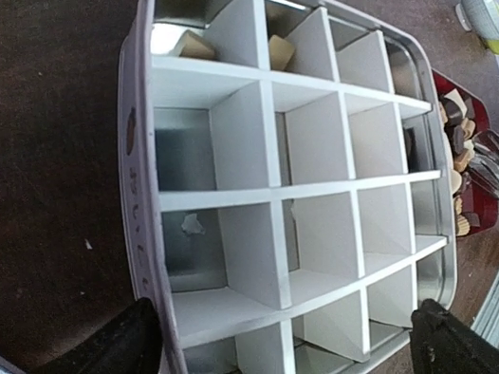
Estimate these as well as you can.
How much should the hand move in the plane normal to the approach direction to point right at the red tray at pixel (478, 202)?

Right 24.8 cm, down 11.5 cm.

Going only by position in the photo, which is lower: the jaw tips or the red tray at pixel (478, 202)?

The jaw tips.

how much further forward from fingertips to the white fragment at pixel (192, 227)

~5.2 cm.

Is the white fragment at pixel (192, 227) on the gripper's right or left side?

Left.

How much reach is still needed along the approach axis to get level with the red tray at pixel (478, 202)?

~23.8 cm.

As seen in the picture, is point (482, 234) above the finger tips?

Yes.

